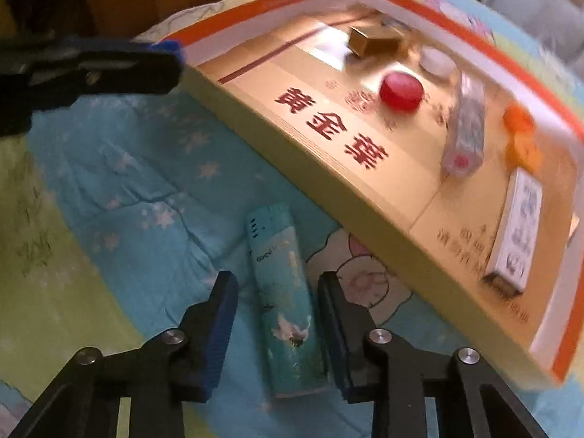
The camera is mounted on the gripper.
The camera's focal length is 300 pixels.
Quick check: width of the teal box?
~2.1 cm
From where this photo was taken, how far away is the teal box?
~11.1 cm
